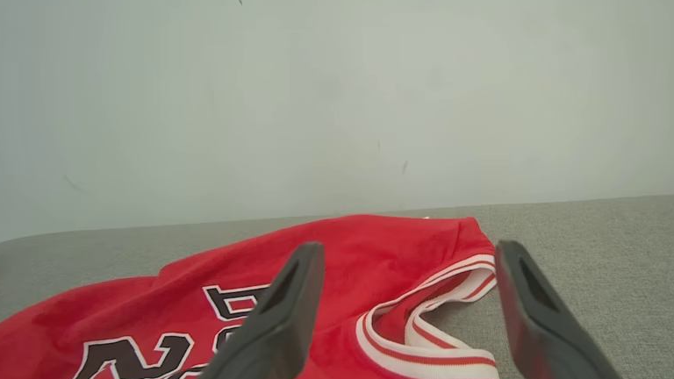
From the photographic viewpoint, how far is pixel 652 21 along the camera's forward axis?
1.398ft

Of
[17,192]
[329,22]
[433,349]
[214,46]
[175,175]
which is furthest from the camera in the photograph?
[17,192]

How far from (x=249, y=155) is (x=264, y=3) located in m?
0.206

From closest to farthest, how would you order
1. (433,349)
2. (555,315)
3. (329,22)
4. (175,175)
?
(555,315)
(433,349)
(329,22)
(175,175)

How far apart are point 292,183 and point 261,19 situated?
0.220m

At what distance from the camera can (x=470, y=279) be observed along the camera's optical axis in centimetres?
28.5

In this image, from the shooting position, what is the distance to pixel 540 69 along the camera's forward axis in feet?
1.591

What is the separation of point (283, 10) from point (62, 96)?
376 mm

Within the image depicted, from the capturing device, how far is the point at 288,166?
642 mm

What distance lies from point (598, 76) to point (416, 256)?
1.165ft

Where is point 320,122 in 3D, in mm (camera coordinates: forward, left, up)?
(601, 19, 90)

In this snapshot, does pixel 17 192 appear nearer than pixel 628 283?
No

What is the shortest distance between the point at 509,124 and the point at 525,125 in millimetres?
20

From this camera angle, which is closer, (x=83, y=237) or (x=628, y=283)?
(x=628, y=283)

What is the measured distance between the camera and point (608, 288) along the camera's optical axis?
26.0cm

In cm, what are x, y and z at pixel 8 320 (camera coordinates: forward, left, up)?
(31.2, 21.0, -8.5)

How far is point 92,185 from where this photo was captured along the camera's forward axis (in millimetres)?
765

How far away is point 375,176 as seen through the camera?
607 millimetres

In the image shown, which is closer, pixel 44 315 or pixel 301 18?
pixel 44 315

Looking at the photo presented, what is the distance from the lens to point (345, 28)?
0.545m

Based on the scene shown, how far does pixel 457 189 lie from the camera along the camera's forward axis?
0.574 metres

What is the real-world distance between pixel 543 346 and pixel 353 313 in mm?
203

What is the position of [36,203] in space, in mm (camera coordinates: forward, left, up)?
(819, 498, -26)
